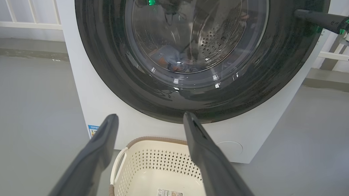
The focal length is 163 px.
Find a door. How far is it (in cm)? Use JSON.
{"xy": [102, 56], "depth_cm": 35.5}
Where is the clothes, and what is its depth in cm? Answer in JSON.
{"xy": [172, 62], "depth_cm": 40.1}
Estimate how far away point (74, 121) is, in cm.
70.3
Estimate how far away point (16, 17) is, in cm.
107.1
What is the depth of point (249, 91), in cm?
35.3
